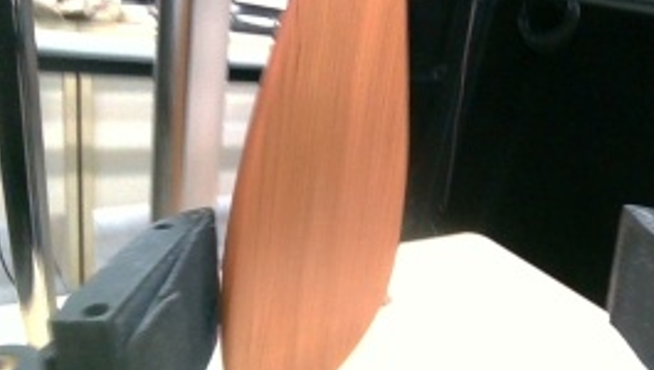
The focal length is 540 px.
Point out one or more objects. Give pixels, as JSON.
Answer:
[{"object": "spatula blade", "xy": [324, 178]}]

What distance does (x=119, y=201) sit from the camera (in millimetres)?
1502

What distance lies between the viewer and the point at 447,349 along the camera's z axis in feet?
1.579

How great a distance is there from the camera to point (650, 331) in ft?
0.275

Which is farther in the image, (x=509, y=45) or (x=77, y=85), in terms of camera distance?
(x=509, y=45)

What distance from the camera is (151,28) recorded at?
4.508ft

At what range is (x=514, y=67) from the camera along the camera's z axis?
4.827 feet

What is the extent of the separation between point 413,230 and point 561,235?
42.6 centimetres

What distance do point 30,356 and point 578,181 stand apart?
1433 mm

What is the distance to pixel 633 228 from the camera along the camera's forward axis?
3.52 inches

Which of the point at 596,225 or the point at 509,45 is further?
the point at 509,45

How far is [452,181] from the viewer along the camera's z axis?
1.566 metres

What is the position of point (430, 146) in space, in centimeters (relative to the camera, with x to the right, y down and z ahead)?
(29.7, -10.8, 151.1)

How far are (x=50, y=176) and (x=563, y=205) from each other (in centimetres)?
130.5

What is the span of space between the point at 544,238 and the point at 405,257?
3.072 ft

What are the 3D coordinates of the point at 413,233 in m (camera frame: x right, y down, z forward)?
(0.264, 0.146, 1.605)

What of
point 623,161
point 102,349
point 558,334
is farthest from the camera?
point 623,161

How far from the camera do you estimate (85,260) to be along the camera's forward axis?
1500 mm
